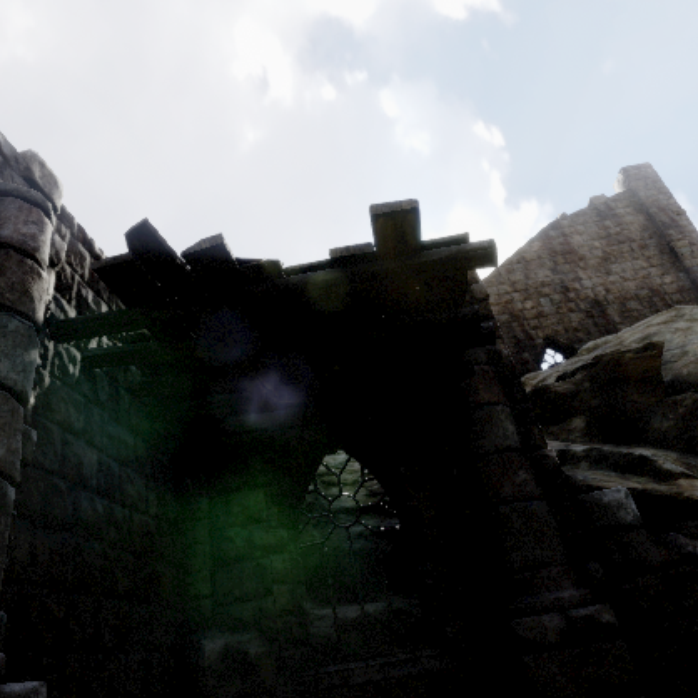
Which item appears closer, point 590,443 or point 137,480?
point 137,480

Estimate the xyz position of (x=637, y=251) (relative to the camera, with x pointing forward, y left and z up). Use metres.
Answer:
(24.71, -12.31, 4.34)

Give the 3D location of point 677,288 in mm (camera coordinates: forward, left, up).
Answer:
(23736, -13297, 2609)

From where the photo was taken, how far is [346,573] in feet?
31.5

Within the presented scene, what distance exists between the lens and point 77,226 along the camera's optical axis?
617 centimetres

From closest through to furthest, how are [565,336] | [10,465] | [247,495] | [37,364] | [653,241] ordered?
1. [10,465]
2. [37,364]
3. [247,495]
4. [565,336]
5. [653,241]

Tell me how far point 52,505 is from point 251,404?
2.56 m

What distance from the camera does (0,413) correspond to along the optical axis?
3485 mm

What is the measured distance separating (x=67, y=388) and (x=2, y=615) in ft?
7.71

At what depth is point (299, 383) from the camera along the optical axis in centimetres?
672

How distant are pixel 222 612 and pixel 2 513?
4.55 metres

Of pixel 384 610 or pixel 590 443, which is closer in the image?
pixel 384 610

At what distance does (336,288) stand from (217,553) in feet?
15.6

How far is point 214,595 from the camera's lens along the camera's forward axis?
7.19 meters

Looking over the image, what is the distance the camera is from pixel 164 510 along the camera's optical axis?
7.02 meters

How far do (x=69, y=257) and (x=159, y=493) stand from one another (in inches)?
129

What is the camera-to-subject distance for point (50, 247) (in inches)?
194

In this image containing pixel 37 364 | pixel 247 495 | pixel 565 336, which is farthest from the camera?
pixel 565 336

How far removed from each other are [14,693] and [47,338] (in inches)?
128

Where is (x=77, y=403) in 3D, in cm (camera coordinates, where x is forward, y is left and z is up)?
(548, 293, -58)

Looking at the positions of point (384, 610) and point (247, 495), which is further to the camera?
point (384, 610)

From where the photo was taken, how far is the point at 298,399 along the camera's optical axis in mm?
6677

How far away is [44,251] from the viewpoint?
4.37 m
